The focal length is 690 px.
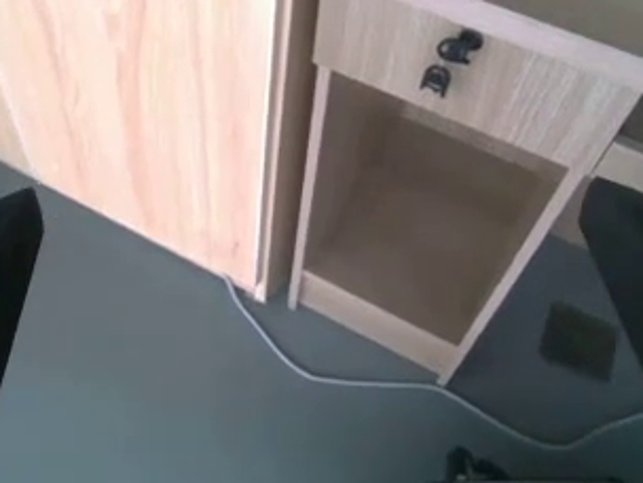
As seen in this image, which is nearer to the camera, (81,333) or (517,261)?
(517,261)

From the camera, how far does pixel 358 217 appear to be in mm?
1143

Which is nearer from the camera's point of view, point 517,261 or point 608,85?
point 608,85

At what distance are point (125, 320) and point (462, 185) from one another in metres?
0.609

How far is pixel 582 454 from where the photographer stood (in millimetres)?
1102

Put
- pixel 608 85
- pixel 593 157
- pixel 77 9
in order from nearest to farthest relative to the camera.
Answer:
pixel 608 85, pixel 593 157, pixel 77 9

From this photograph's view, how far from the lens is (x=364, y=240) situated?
1.120m

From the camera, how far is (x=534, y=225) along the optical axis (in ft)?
2.566

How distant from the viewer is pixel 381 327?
3.606 ft

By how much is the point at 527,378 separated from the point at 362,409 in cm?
27.6

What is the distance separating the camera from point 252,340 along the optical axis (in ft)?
3.755

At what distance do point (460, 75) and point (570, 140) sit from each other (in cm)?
11.5

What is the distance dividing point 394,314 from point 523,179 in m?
0.363

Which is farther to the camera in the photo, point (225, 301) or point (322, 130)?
point (225, 301)

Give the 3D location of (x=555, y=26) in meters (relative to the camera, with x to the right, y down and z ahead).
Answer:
(0.180, -0.166, 0.562)

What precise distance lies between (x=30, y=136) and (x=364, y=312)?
0.594 m

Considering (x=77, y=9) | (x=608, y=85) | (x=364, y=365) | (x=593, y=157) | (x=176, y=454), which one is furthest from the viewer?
(x=364, y=365)

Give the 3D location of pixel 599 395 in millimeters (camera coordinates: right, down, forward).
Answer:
(437, 244, 1158)

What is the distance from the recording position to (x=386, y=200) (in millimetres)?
1170

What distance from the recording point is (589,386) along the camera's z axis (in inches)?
45.89

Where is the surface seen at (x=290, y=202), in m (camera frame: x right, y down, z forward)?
(-0.044, -0.053, 0.969)

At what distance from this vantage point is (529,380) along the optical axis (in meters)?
1.160

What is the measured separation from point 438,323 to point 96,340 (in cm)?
54.4
